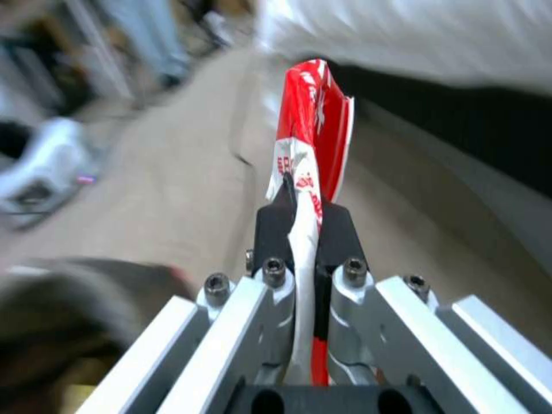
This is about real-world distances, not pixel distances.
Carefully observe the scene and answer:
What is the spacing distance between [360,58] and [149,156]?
1.250 m

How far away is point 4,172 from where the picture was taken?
4.741ft

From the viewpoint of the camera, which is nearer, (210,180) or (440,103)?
(440,103)

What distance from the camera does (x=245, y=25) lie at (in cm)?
213.1

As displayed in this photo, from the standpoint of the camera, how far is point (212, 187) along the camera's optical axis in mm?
1081

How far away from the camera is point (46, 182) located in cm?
144.2

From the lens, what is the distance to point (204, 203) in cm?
104.0

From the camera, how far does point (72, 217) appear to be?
56.25 inches

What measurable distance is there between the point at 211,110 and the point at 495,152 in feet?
4.287

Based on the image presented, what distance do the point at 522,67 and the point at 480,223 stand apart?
14.58 inches

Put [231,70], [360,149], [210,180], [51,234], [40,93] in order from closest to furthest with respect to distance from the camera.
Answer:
[360,149] → [210,180] → [51,234] → [231,70] → [40,93]

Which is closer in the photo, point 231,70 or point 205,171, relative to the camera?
point 205,171

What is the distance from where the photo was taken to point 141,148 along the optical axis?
1.584 metres

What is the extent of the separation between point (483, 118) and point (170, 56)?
184.5cm

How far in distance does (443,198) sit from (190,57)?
6.881ft

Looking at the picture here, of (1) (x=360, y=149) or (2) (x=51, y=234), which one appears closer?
(1) (x=360, y=149)

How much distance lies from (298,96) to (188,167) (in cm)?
118.5

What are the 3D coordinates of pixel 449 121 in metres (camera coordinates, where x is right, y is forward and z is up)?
(0.297, 0.491, 0.116)

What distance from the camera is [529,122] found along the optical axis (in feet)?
1.195

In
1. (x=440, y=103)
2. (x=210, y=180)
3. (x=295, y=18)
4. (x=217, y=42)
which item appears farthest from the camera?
(x=217, y=42)

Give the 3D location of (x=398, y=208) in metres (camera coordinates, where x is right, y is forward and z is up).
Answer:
(0.294, 0.696, 0.003)

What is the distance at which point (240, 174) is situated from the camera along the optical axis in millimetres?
1056

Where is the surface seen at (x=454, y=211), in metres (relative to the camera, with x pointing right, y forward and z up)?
(0.392, 0.632, -0.003)
